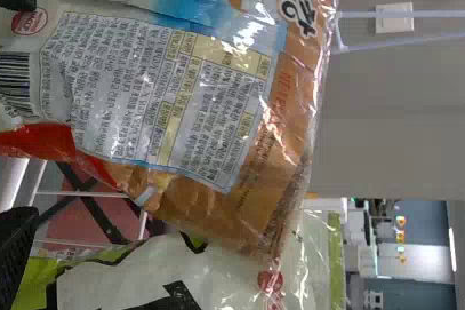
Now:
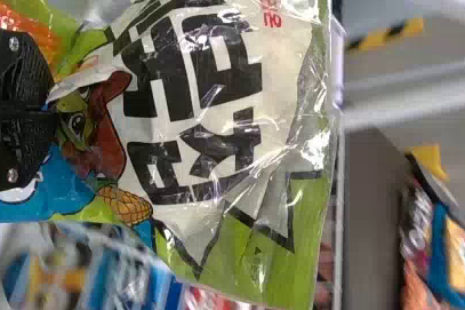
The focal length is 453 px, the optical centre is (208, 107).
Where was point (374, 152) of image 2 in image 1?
hidden
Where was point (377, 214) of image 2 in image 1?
hidden
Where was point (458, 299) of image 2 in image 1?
hidden
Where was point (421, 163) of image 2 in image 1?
hidden
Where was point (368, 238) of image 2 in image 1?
hidden
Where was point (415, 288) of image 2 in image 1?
hidden
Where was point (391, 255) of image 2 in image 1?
hidden
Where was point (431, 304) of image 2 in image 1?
hidden
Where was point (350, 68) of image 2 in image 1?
hidden
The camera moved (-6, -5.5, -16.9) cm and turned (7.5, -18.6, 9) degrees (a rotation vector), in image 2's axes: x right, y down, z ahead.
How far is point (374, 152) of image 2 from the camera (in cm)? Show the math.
Same point in image 1: hidden, so can't triangulate
Estimated depth ≈ 123.5 cm
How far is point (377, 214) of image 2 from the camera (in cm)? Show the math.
Same point in image 1: hidden, so can't triangulate
Estimated depth ≈ 114.9 cm
